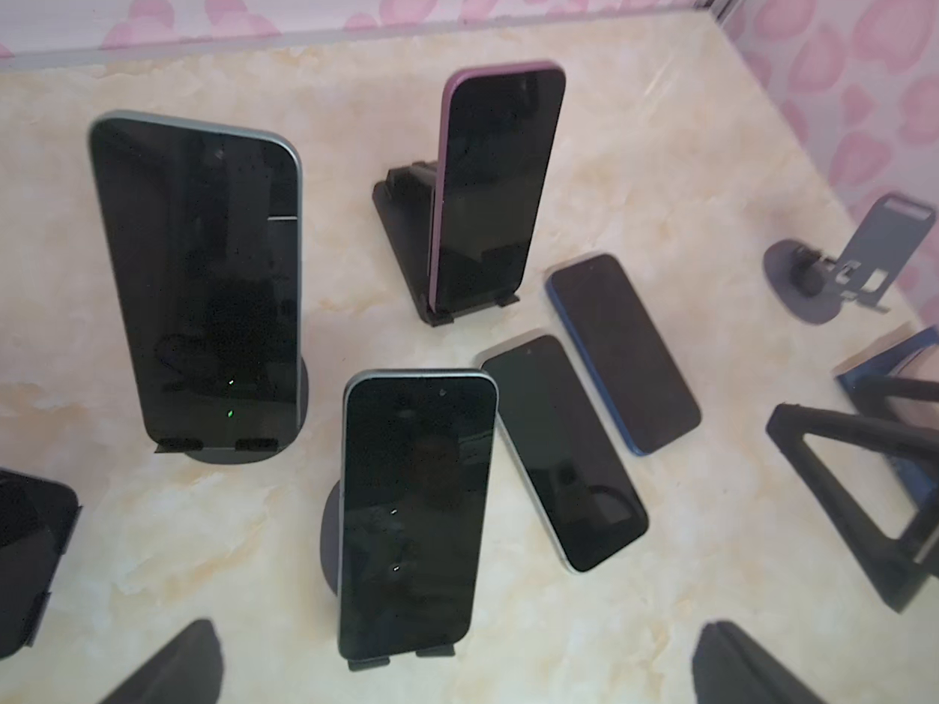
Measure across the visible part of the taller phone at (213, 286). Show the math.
True size ≈ 7.1 cm
Edges: (117, 290), (299, 283)
Size in pixels = √((299 − 117)² + (290 − 283)²) = 182 px
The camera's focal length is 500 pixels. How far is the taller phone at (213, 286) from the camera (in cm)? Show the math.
Distance = focal length × true size / size in pixels = 500 × 7.1 / 182 = 19.5 cm
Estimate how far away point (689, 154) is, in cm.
50.1
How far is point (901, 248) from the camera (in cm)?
40.8
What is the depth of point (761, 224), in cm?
49.1
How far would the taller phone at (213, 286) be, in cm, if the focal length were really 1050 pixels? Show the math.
Distance = focal length × true size / size in pixels = 1050 × 7.1 / 182 = 41.0 cm
